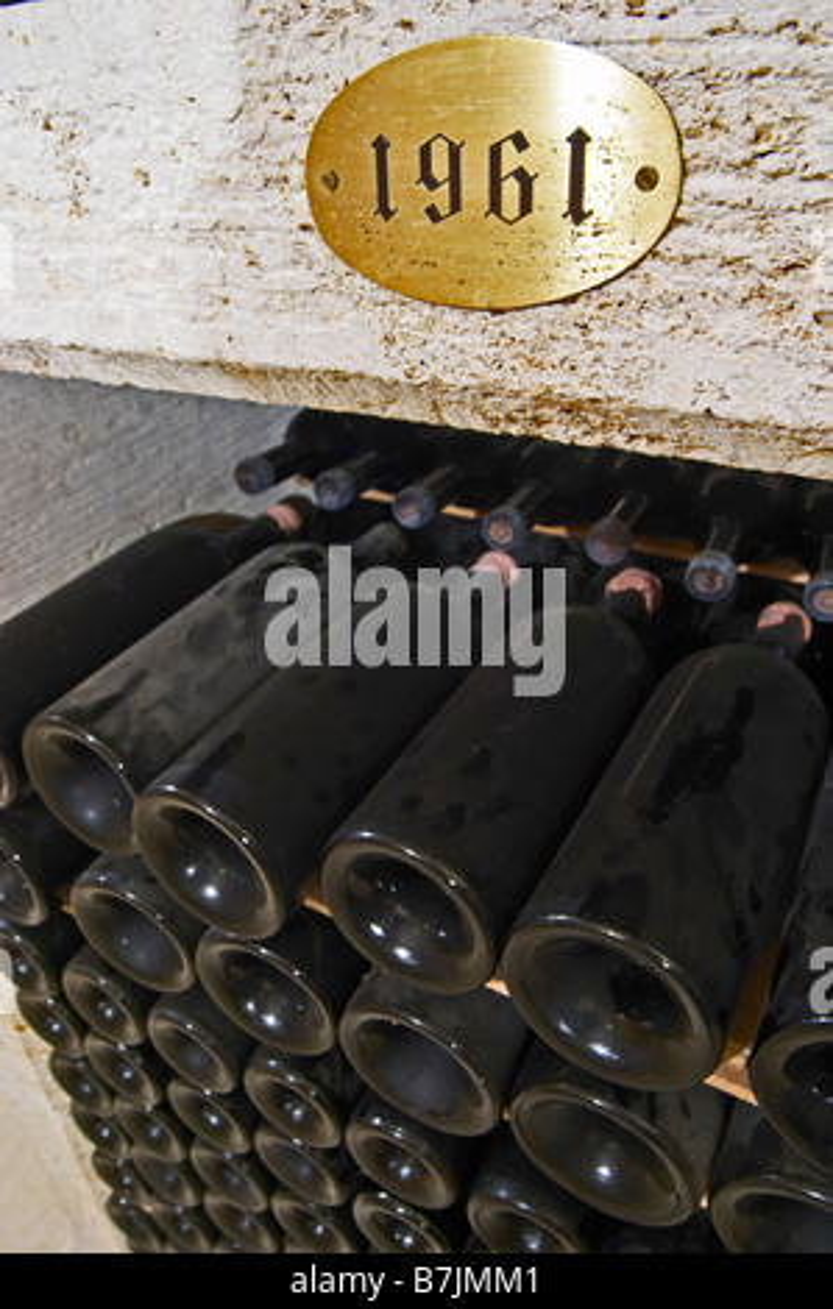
width of the dark glass wine bottle @ (488,797) - 7.8 cm
lens-to-dark glass wine bottle @ (488,797) distance - 50.4 cm
the brass plaque @ (494,171) span across - 14.0 cm
